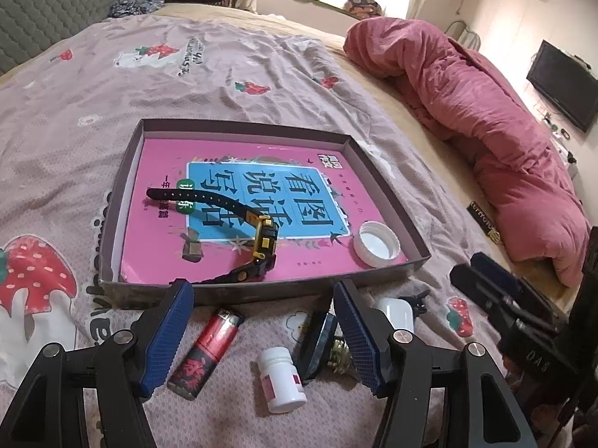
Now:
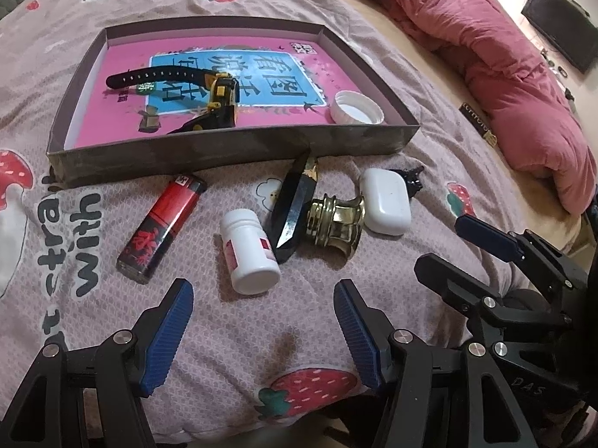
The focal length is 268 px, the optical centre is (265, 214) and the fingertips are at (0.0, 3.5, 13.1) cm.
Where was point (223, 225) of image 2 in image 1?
[261, 359]
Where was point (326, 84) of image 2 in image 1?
[350, 208]
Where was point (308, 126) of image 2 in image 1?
[335, 275]
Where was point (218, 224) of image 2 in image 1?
[254, 354]
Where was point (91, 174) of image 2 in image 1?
[141, 301]
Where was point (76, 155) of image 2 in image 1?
[130, 287]
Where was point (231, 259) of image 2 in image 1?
[268, 390]
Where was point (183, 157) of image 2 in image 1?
[227, 297]
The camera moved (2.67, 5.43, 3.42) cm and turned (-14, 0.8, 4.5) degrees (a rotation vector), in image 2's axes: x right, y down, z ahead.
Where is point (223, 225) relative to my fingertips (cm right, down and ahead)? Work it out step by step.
Match in image 1: (261, 359)
Lens distortion: too large to triangulate
Depth by eye ≈ 16.1 cm
Right of the camera = (x - centre x) × depth / focal length = (223 - 265) × 16.1 / 268 = -2.5 cm
Down from the camera = (y - centre y) × depth / focal length = (225 - 214) × 16.1 / 268 = 0.7 cm
From the fingertips = (right, down, depth) - fingertips = (-2.5, 0.7, 16.1) - (0.0, 3.5, 13.1) = (-2.5, -2.8, 3.0) cm
Would the fingertips close on that exact spot? no
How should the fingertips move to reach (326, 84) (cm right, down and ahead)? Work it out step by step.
Match in image 1: (350, 208)
Lens distortion: too large to triangulate
Depth by eye ≈ 26.9 cm
Right of the camera ≈ 6.7 cm
Down from the camera ≈ -14.5 cm
From the fingertips = (right, down, depth) - fingertips = (6.7, -14.5, 26.9) - (0.0, 3.5, 13.1) = (6.7, -18.0, 13.8) cm
Would the fingertips close on that exact spot? no
